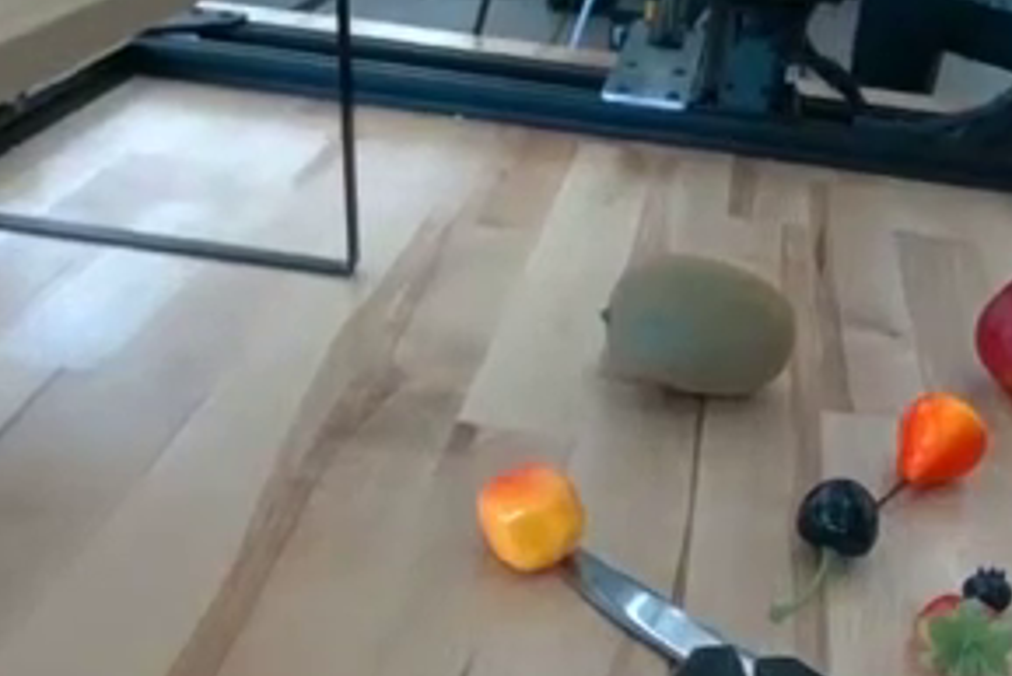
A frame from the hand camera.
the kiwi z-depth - 41.4 centimeters
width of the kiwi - 7.0 centimeters
